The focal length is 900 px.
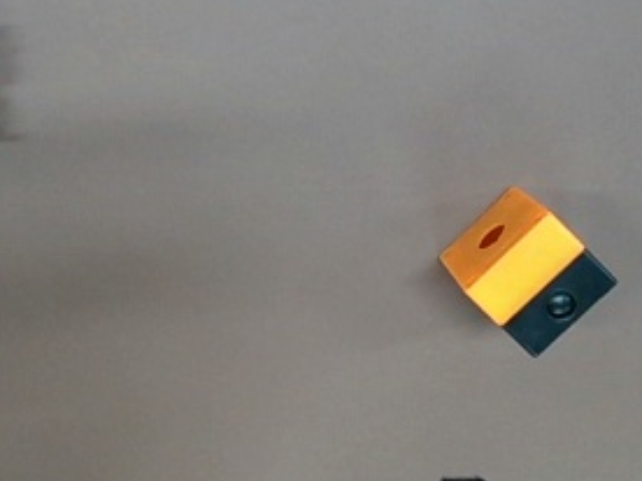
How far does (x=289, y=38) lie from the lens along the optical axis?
0.586m

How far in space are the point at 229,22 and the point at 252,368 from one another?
245 mm

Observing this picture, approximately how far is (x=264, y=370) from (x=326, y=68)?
0.719ft

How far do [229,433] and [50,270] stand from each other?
0.176m

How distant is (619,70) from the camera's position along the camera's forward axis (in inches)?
24.16

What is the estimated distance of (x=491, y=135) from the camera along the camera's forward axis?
0.618 meters

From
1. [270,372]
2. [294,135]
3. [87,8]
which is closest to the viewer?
[87,8]

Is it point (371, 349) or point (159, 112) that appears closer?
point (159, 112)

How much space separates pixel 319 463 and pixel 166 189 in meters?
0.234

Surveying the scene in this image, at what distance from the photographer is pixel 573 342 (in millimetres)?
667

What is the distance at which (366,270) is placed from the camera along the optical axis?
0.637m

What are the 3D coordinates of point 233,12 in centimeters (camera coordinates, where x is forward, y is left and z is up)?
(57.8, 5.7, 14.9)

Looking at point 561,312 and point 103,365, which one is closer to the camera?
point 561,312

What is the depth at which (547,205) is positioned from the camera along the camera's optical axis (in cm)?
63.5

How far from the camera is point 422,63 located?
0.600m

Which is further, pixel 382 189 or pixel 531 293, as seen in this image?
pixel 382 189

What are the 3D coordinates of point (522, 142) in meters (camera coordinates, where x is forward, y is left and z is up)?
(0.621, -0.135, 0.067)

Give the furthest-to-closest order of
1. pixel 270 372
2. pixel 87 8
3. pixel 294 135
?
pixel 270 372
pixel 294 135
pixel 87 8

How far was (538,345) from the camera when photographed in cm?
58.1

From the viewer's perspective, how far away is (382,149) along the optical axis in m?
0.614

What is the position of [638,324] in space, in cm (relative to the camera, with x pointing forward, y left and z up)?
(66.7, -22.3, -5.8)

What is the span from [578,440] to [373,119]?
285 mm

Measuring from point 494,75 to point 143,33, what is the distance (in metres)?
0.235
